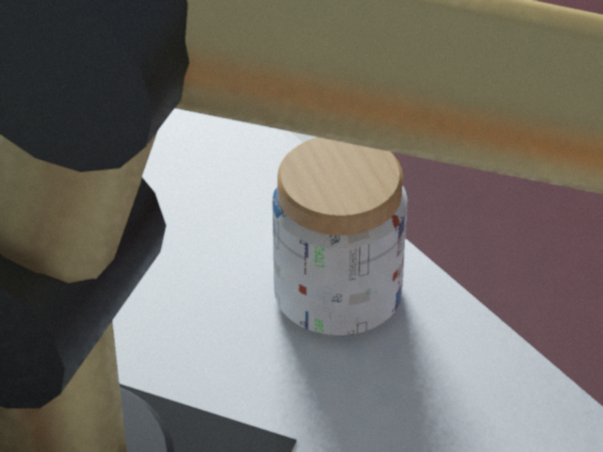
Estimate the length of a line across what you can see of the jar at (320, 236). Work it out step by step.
Real span: about 7.1 cm
Opposite edges: (272, 236), (404, 236)
Span in pixels = 404 - 272 = 132 px
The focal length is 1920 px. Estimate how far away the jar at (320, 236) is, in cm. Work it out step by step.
Distance = focal length * real span / span in pixels = 1920 * 7.1 / 132 = 103.3 cm
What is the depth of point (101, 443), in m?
0.918
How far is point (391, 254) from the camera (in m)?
1.035
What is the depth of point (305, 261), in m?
1.027
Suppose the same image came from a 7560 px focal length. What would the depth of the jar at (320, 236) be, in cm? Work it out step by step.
Distance = focal length * real span / span in pixels = 7560 * 7.1 / 132 = 406.6 cm
